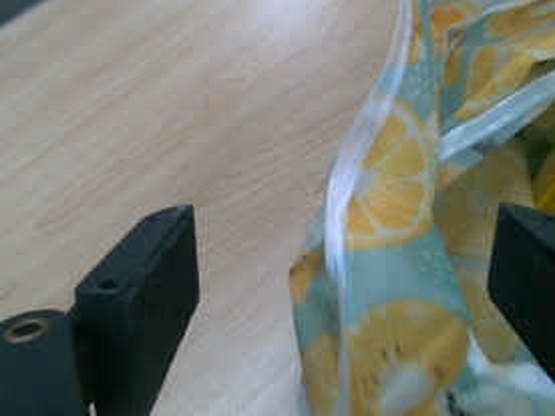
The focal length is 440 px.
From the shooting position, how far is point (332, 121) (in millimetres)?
262

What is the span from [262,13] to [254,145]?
113 millimetres

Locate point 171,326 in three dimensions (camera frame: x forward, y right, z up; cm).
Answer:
(8.7, -2.1, -2.3)

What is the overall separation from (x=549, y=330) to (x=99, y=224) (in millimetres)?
237

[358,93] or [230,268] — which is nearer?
[230,268]

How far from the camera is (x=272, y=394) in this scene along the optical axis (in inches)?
7.94

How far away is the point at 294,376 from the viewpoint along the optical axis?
0.203 meters

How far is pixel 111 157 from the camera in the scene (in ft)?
0.911

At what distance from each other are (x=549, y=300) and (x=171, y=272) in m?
0.071

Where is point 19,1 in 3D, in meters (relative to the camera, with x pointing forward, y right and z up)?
(1.320, -0.764, 0.614)

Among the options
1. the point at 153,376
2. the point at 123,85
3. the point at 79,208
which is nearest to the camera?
the point at 153,376

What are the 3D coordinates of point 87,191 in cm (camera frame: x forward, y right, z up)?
(26.9, -11.5, 1.0)

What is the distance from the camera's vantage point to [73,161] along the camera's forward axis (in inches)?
11.08

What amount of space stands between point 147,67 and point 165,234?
0.252 metres

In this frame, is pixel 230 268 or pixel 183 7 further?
pixel 183 7

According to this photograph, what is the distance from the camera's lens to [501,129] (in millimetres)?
145

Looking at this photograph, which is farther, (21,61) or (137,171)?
(21,61)

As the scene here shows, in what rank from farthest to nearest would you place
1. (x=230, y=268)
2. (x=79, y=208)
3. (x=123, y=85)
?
1. (x=123, y=85)
2. (x=79, y=208)
3. (x=230, y=268)

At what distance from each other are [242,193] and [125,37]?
0.544ft

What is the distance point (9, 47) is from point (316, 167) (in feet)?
0.867

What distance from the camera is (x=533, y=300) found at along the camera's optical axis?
8.1 centimetres

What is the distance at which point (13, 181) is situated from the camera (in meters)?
0.282

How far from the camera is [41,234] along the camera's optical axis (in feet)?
0.858
